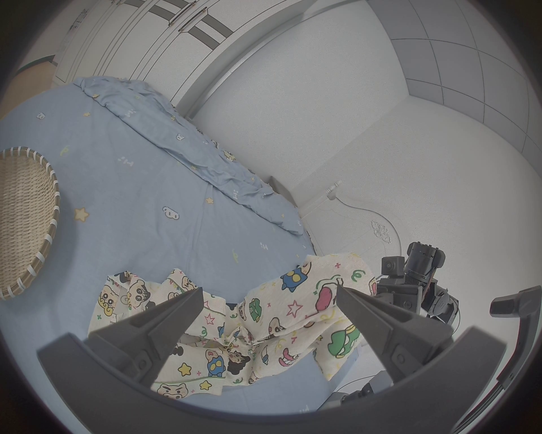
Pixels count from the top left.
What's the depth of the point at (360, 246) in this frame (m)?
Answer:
1.048 meters
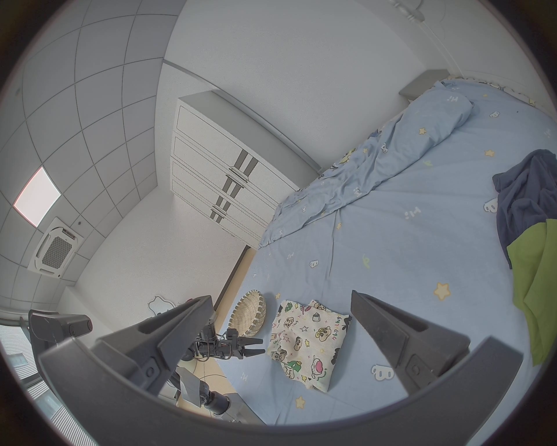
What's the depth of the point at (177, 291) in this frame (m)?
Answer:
2.756 meters
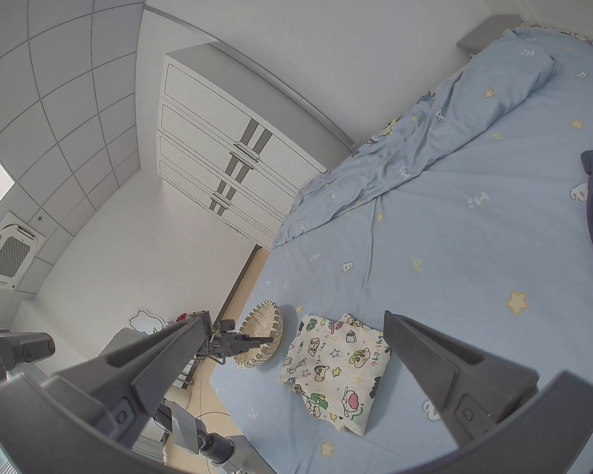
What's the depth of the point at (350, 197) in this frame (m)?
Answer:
0.813 meters
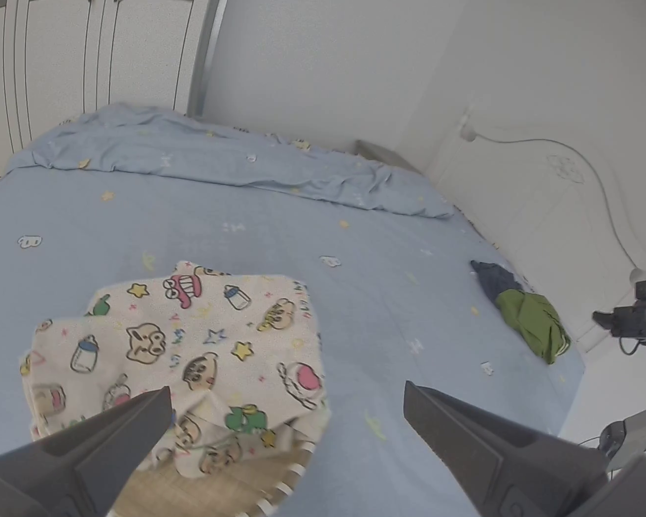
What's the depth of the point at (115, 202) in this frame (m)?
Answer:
0.441 meters
